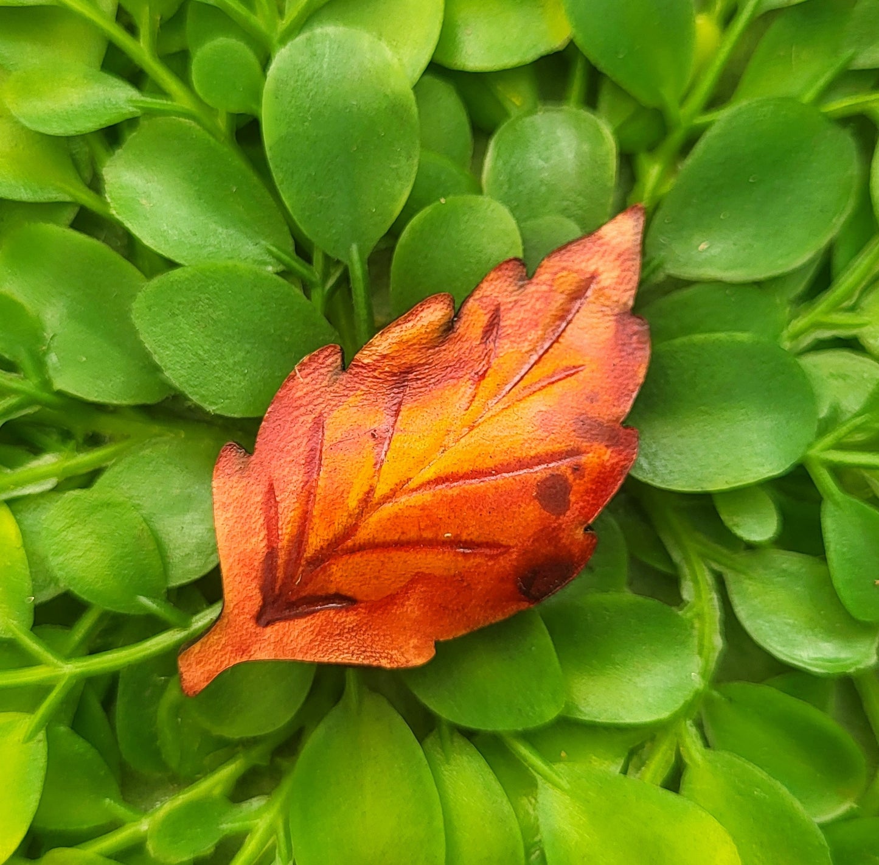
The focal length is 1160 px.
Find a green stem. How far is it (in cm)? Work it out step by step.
Location: (361, 297)
Endpoints: (355, 244), (365, 343)
Size in the image = sqrt((365 - 355)^2 + (343 - 244)^2) = 100 px
Actual size: about 1.1 cm
Depth = focal length * actual size / size in the image = 1160 * 1.1 / 100 = 12.8 cm
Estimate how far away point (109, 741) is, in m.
0.13
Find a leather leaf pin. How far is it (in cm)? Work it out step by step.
Location: (432, 467)
Endpoints: (183, 685), (640, 238)
Size in the image = sqrt((640 - 183)^2 + (685 - 238)^2) = 639 px
Actual size: about 6.7 cm
Depth = focal length * actual size / size in the image = 1160 * 6.7 / 639 = 12.2 cm
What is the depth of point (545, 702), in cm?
12.3
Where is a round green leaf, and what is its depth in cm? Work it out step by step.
Location: (340, 136)
Endpoints: (328, 27), (353, 260)
Size in the image = sqrt((353 - 328)^2 + (260 - 27)^2) = 234 px
Actual size: about 2.5 cm
Depth = focal length * actual size / size in the image = 1160 * 2.5 / 234 = 12.4 cm
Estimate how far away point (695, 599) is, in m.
0.13
